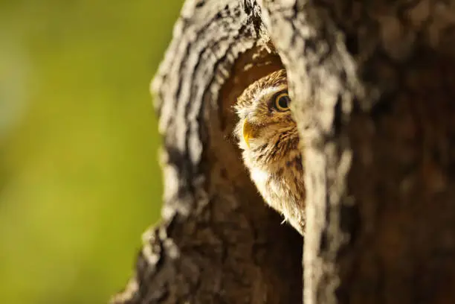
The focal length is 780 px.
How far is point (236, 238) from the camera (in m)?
0.384
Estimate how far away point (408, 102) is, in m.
0.269
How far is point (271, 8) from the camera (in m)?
0.307
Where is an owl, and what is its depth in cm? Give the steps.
Location: (273, 147)
Edges: (258, 80), (301, 233)
Size in the image = sqrt((301 - 258)**2 + (233 - 80)**2) = 159 px
Real size ~ 8.5 cm
Distance = focal length * real size / size in the image = 780 * 8.5 / 159 = 41.7 cm
